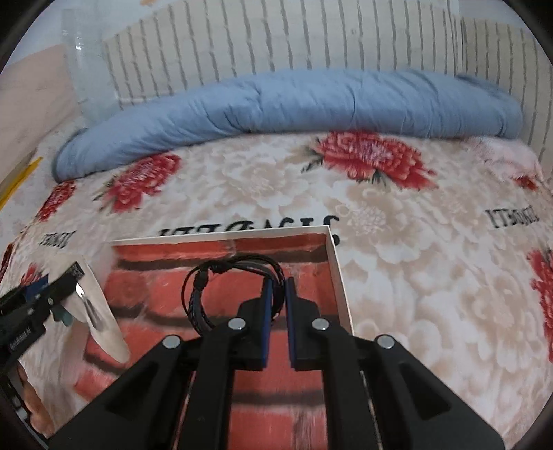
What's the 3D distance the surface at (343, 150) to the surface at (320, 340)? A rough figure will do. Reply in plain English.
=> Measured point to point, the surface at (343, 150) and the surface at (320, 340) are 45 centimeters apart.
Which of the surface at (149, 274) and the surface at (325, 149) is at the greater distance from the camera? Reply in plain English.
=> From the camera's viewpoint, the farther of the surface at (149, 274) and the surface at (325, 149) is the surface at (325, 149).
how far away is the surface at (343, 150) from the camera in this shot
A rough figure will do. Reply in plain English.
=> The distance between the lens and the surface at (343, 150) is 44 centimeters.
